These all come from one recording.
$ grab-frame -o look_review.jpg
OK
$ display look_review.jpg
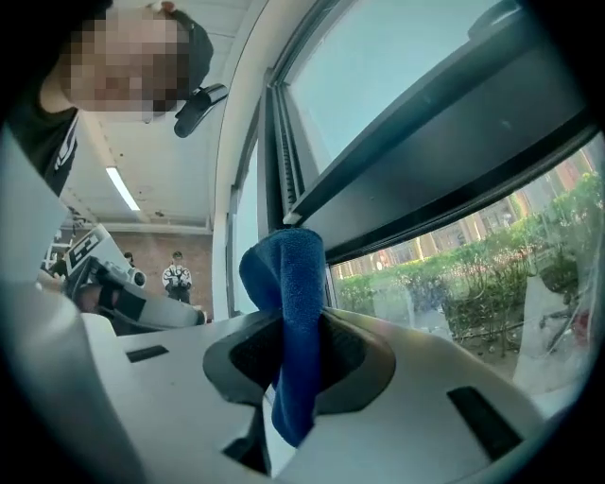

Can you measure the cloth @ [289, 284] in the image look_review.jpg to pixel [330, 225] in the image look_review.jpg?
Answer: 12.1 centimetres
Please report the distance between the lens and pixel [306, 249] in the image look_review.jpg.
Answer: 9.9 centimetres
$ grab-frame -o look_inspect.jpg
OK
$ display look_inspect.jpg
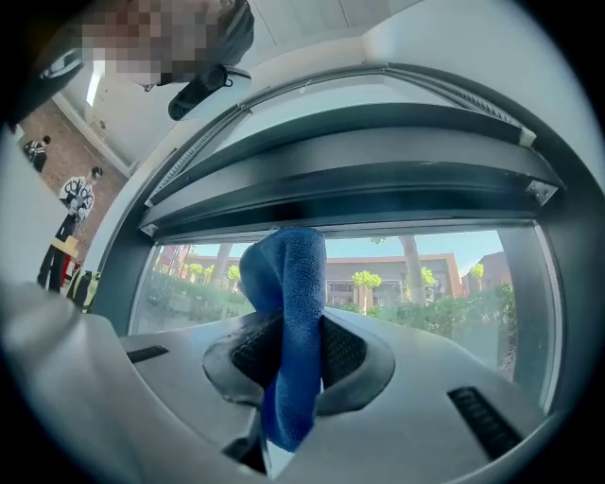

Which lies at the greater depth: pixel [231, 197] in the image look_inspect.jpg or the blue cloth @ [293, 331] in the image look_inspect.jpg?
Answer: pixel [231, 197] in the image look_inspect.jpg
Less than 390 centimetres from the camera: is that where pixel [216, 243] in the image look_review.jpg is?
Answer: yes
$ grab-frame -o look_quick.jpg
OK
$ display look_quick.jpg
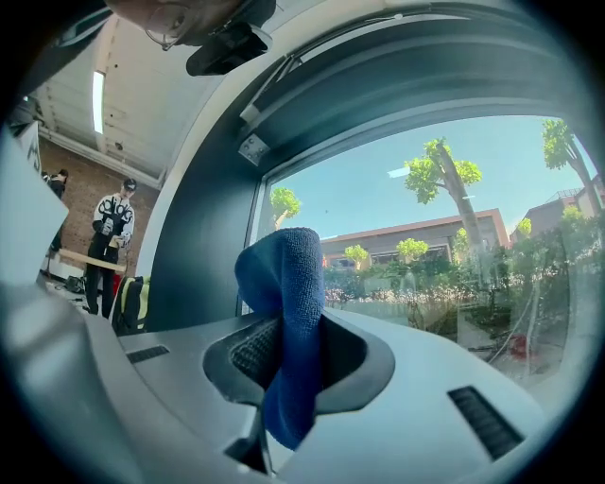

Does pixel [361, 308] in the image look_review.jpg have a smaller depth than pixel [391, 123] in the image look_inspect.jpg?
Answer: no
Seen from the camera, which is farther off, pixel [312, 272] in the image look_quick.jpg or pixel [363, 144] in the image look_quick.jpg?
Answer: pixel [363, 144] in the image look_quick.jpg
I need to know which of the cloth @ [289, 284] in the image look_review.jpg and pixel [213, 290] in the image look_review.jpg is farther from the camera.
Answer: pixel [213, 290] in the image look_review.jpg
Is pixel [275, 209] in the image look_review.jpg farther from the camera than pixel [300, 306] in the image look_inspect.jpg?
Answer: yes
